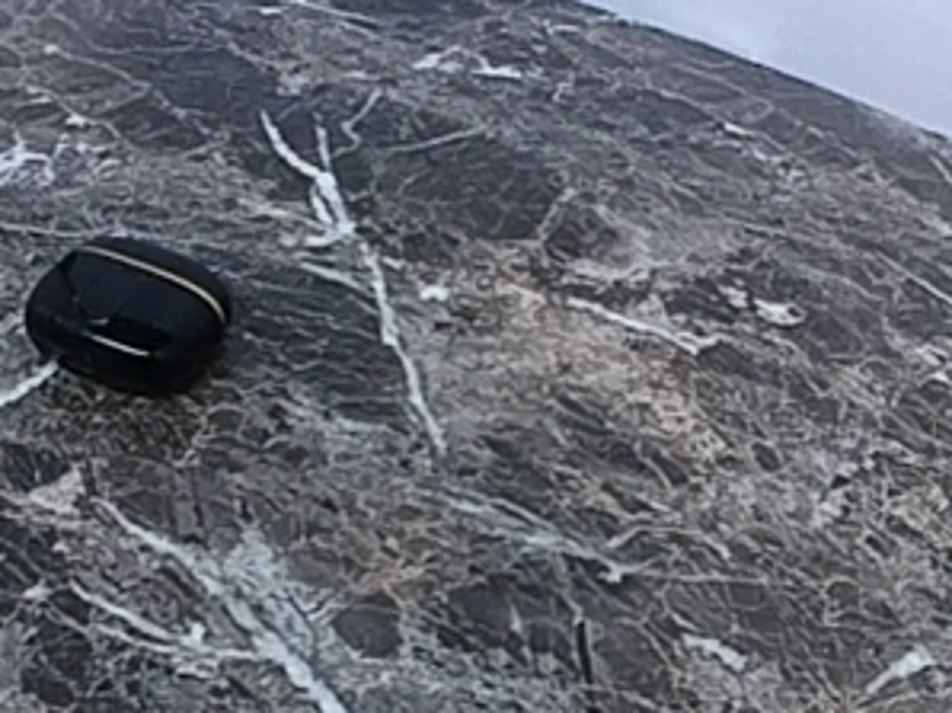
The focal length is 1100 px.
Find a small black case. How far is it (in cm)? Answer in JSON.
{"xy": [126, 308], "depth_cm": 27.6}
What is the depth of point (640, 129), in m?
0.40
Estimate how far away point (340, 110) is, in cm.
39.0
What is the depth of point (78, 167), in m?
0.35
